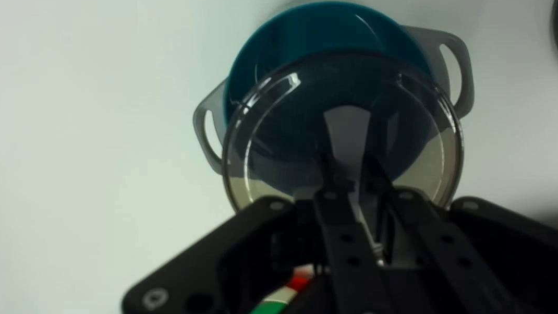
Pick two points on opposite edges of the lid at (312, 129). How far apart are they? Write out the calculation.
Actual span ≈ 10.5 cm
Edges: (227, 132), (459, 126)
Apparent span = √((459 − 227)² + (132 − 126)²) = 232 px
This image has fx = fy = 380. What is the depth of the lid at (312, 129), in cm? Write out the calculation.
Distance = focal length × actual span / apparent span = 380 × 10.5 / 232 = 17.2 cm
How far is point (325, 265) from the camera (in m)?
0.095
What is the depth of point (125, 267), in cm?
36.7
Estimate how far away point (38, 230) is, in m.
0.356
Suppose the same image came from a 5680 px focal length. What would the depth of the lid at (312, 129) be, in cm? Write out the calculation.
Distance = focal length × actual span / apparent span = 5680 × 10.5 / 232 = 257.1 cm
